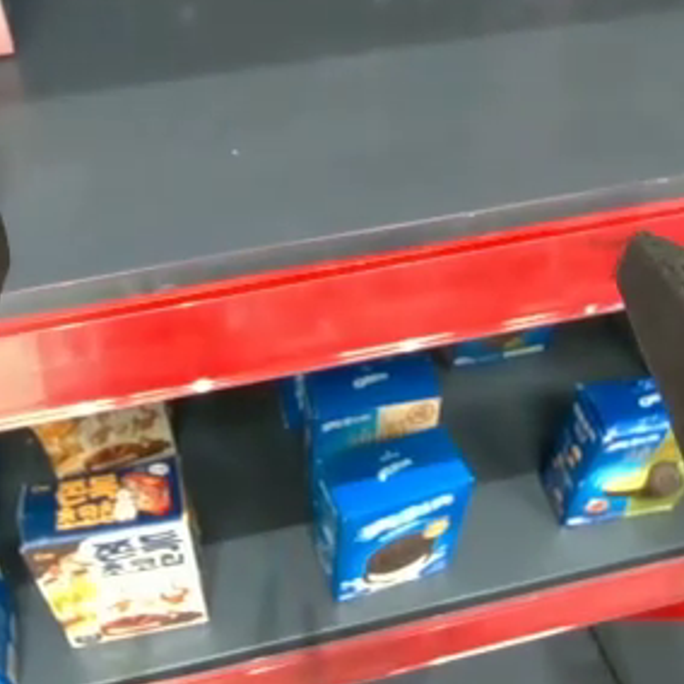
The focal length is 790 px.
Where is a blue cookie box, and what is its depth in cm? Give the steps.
Location: (360, 388)
Endpoints: (307, 418), (436, 386)
Size in pixels = sqrt((436 - 307)^2 + (418 - 386)^2) = 133 px
Physical size ≈ 9.4 cm
Distance = focal length * physical size / size in pixels = 790 * 9.4 / 133 = 55.8 cm
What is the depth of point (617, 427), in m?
0.545
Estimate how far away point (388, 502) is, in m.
0.518
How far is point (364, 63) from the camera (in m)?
0.358
